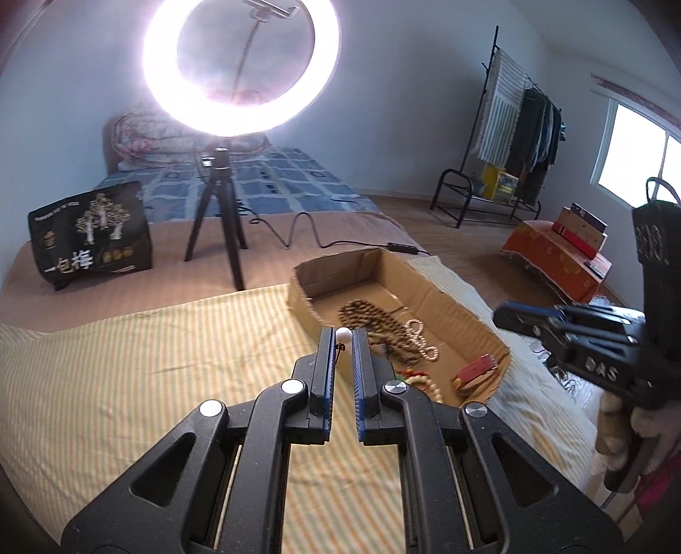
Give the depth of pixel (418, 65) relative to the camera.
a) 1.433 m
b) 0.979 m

a

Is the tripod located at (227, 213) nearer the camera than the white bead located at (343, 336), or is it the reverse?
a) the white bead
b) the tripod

a

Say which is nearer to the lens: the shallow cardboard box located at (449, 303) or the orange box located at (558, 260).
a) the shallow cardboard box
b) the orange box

a

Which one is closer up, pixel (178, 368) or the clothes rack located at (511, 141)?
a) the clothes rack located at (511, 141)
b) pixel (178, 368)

b

